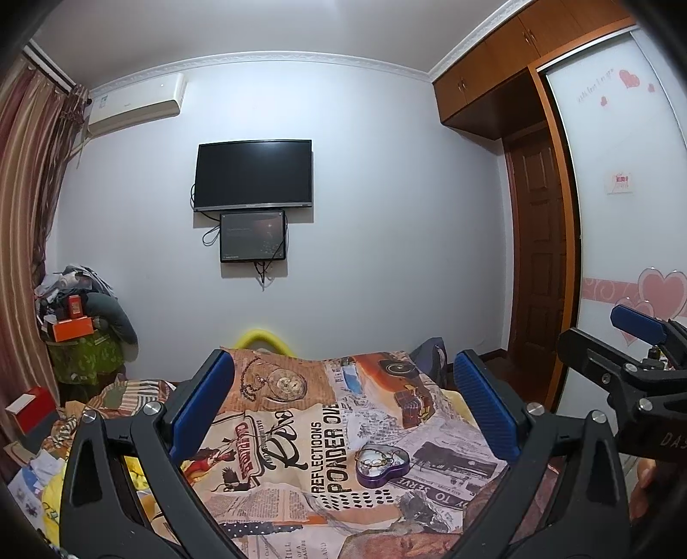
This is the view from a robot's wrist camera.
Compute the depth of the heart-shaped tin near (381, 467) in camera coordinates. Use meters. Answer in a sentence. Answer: In this image, the depth of the heart-shaped tin near (381, 467) is roughly 0.38 metres.
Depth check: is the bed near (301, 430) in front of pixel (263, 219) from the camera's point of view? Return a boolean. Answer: True
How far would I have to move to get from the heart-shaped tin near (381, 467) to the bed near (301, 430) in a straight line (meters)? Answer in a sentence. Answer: The distance of the heart-shaped tin near (381, 467) from the bed near (301, 430) is about 0.21 metres.
